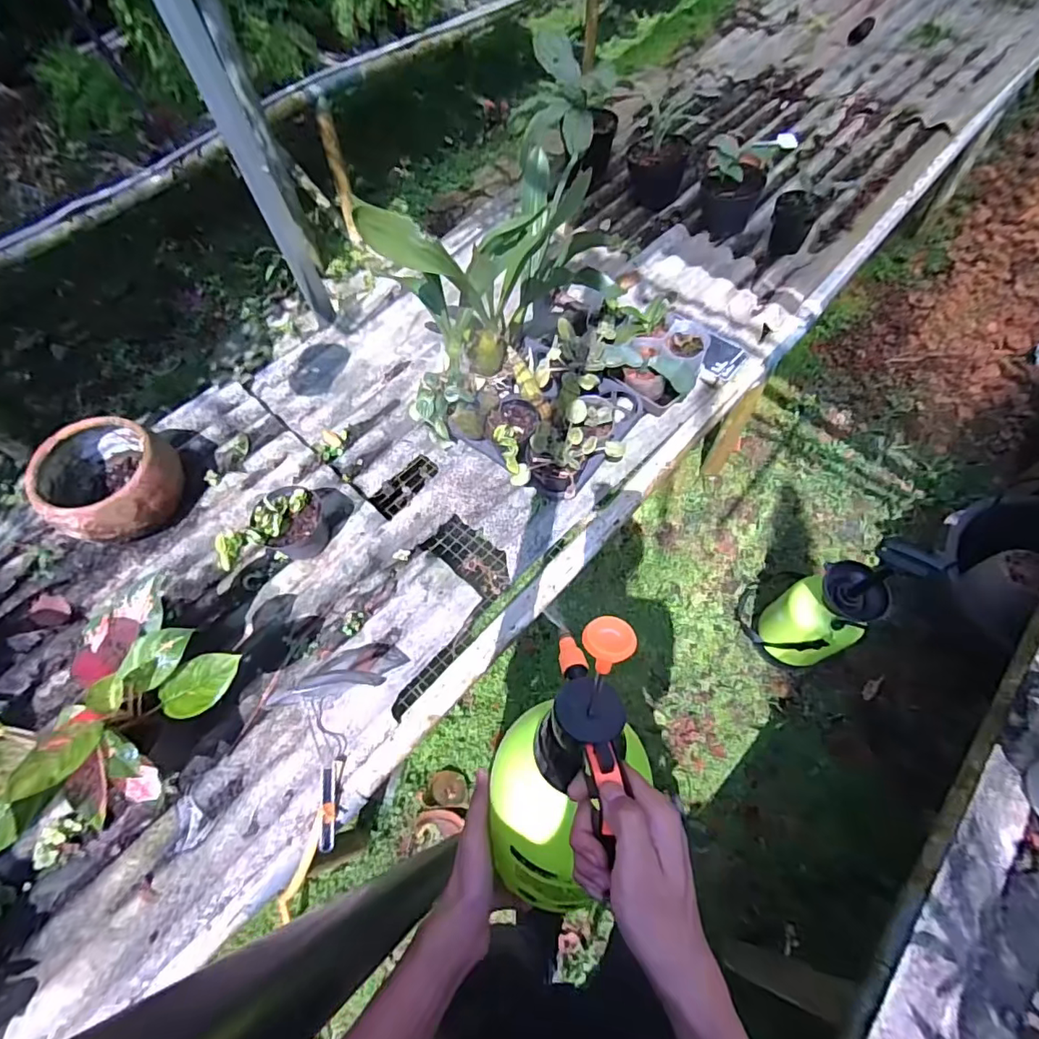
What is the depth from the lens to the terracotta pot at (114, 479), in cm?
105.7
